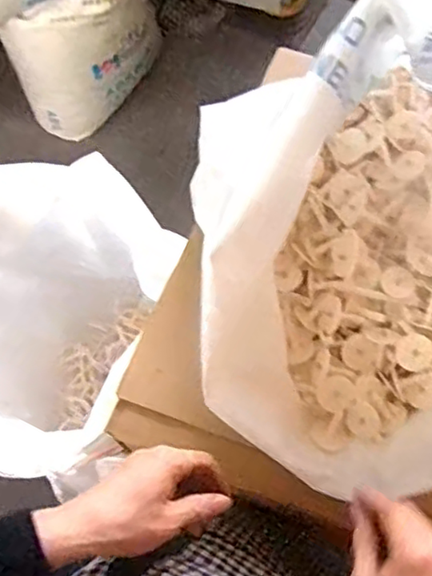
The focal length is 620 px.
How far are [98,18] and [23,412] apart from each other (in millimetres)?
833

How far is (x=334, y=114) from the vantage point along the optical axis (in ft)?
1.57

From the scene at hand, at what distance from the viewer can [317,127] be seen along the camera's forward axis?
476mm

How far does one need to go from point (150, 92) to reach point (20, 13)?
466mm

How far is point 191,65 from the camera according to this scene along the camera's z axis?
1.75m

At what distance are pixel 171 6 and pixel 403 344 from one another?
129.7cm

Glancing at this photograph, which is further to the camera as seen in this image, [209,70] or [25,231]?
[209,70]

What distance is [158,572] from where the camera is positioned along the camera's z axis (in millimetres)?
461

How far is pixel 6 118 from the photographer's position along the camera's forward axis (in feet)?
5.51

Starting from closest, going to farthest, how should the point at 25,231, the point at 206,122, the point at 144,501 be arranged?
the point at 144,501, the point at 206,122, the point at 25,231

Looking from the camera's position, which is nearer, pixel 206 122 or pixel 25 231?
pixel 206 122

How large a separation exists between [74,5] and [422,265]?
1.03 m

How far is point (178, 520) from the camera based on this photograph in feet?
1.44

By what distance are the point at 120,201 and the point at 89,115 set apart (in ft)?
2.76

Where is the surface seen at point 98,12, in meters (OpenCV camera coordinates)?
(-0.237, -0.567, 1.379)

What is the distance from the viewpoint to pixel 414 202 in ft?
2.12

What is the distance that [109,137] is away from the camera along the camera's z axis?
6.068 feet

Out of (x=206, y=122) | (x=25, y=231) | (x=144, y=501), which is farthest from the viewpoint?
(x=25, y=231)

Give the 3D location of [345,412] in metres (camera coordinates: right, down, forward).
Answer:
(0.130, 0.125, 0.603)

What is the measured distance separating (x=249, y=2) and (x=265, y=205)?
120.2cm

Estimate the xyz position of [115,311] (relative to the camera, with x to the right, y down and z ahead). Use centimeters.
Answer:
(-21.8, 5.6, 142.3)

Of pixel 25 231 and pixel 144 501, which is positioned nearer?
pixel 144 501

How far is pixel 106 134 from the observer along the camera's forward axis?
184.7cm
